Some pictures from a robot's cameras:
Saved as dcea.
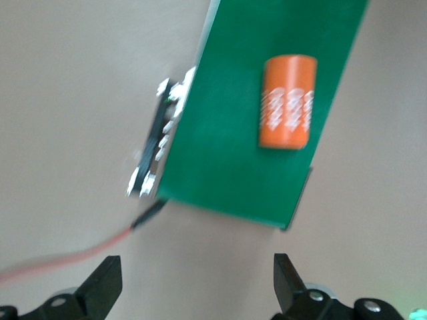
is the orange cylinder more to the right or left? right
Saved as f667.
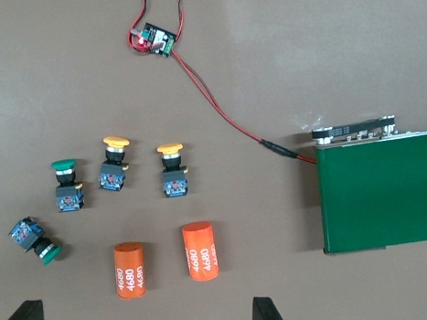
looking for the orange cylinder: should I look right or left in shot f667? left
